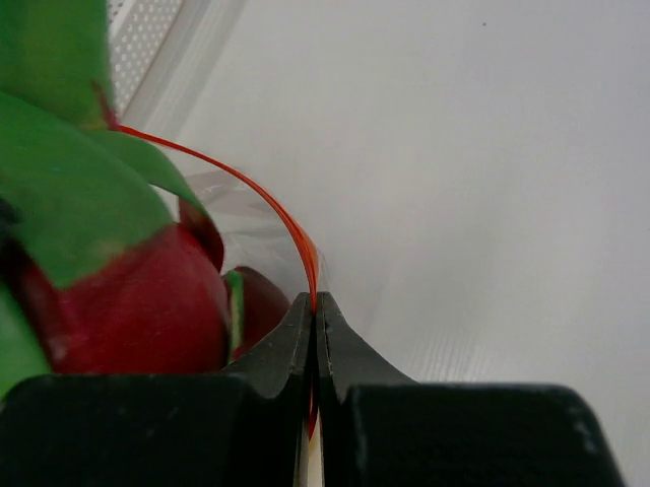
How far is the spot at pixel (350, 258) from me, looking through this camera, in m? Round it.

0.37 m

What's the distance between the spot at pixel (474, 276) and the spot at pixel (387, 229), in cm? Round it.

9 cm

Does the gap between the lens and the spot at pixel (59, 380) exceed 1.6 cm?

yes

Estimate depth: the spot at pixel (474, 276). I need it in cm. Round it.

35 cm

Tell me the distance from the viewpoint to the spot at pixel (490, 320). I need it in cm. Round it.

35 cm

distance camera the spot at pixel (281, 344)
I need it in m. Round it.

0.09 m

